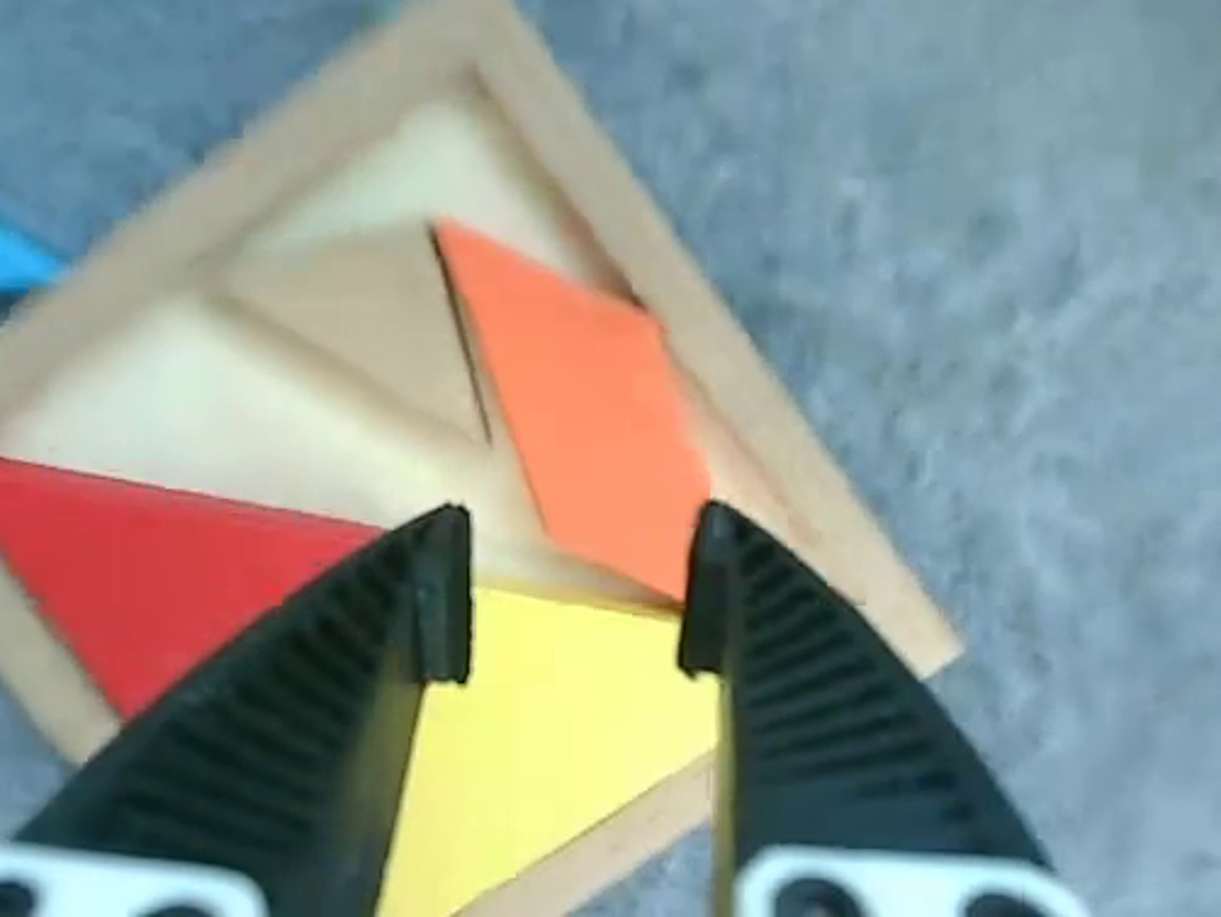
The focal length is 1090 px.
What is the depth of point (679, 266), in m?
0.157
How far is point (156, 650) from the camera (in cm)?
16.4
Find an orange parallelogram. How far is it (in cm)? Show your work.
Position in the image: (589, 392)
Opposite edges: (540, 265), (662, 593)
Span in the image = sqrt((662 - 540)^2 + (593 - 265)^2) = 350 px
Real span ≈ 5.1 cm
Distance from the camera = focal length * real span / span in the image = 1090 * 5.1 / 350 = 15.9 cm
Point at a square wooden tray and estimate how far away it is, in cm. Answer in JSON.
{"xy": [511, 57], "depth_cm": 15.5}
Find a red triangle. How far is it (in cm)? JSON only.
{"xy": [139, 565], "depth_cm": 16.3}
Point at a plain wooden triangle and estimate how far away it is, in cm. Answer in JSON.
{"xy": [375, 317], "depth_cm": 16.3}
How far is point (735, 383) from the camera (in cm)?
15.9
